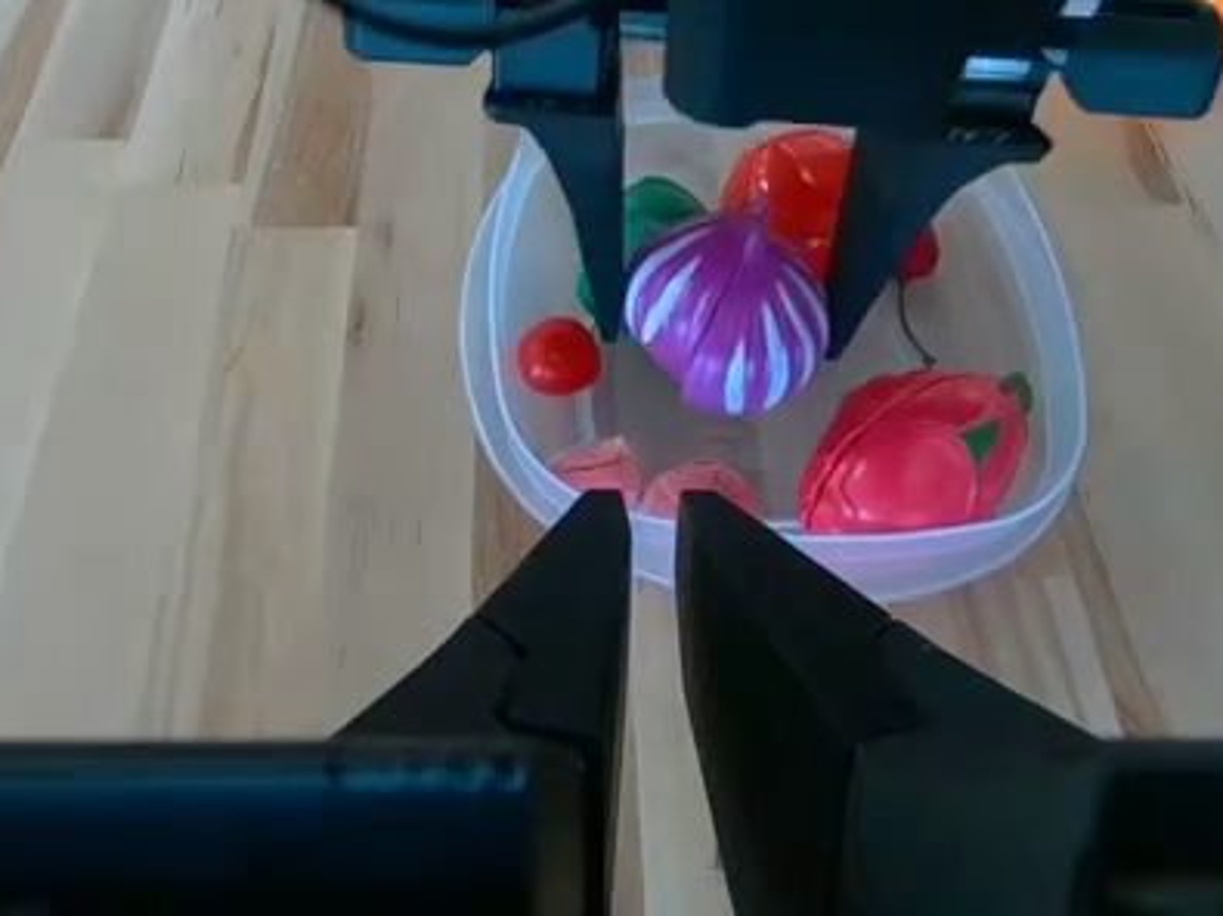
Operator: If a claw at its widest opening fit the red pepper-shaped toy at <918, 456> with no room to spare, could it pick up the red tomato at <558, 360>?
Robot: Yes.
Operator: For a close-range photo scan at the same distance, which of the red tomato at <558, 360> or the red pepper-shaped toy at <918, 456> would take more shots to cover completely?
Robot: The red pepper-shaped toy.
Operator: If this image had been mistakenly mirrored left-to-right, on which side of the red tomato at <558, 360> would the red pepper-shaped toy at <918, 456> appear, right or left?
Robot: Left.
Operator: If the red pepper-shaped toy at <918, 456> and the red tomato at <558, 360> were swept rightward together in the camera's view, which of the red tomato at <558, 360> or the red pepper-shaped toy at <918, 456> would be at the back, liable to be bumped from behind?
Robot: The red tomato.
